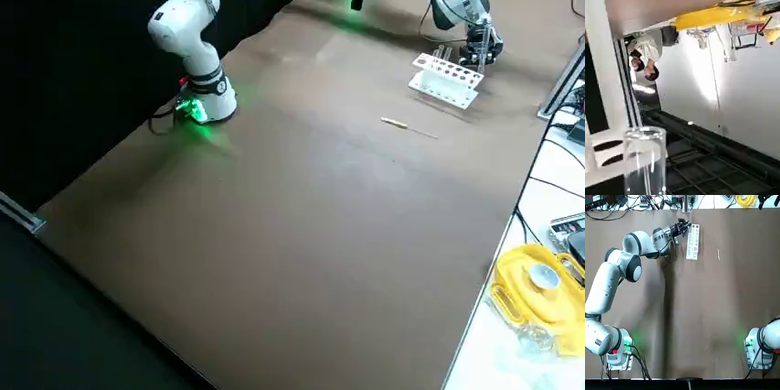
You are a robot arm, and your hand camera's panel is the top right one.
how far past the spot at pixel (603, 10) is the spot at pixel (596, 88), depth-wise
Options: 116.0 centimetres | 63.9 centimetres | 210.5 centimetres | 382.2 centimetres
Answer:
116.0 centimetres
how far past the spot at pixel (662, 193) is the spot at pixel (686, 20), depth-wise
Options: 38.5 centimetres | 60.9 centimetres
Answer:
60.9 centimetres
how far past the spot at pixel (587, 155) is the spot at pixel (587, 85), depth-wise
Options: 175.4 centimetres | 112.5 centimetres | 72.1 centimetres | 273.5 centimetres
Answer:
112.5 centimetres
Checking: how far is the spot at pixel (587, 155) from the spot at pixel (596, 88)?
Options: 35.7 centimetres | 64.8 centimetres | 117.6 centimetres | 213.4 centimetres
Answer:
117.6 centimetres
How far back from the lens is the spot at pixel (605, 104)?
Options: 43.3 centimetres | 13.6 centimetres | 7.6 centimetres | 24.3 centimetres
Answer:
13.6 centimetres
